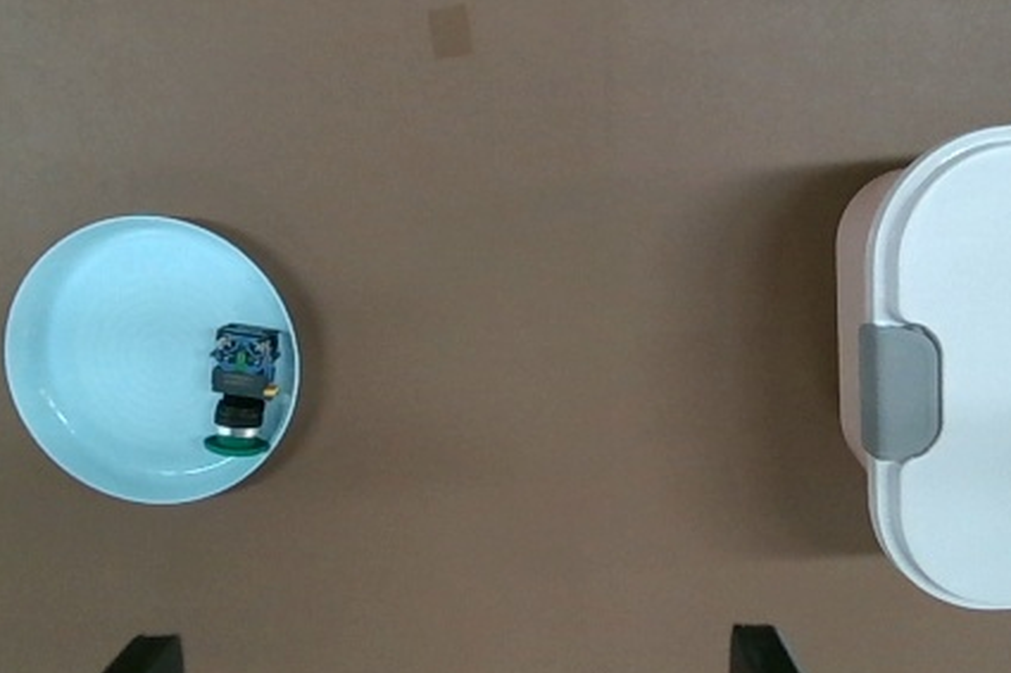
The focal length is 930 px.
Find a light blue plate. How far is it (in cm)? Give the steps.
Location: (120, 310)
Opposite edges: (5, 360), (298, 360)
Size in the image = 298 - 5 = 293 px
Physical size ≈ 18.2 cm
Distance = focal length · physical size / size in the image = 930 · 18.2 / 293 = 57.8 cm
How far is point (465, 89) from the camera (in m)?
0.562
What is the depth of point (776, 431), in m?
0.596
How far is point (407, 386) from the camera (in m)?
0.592
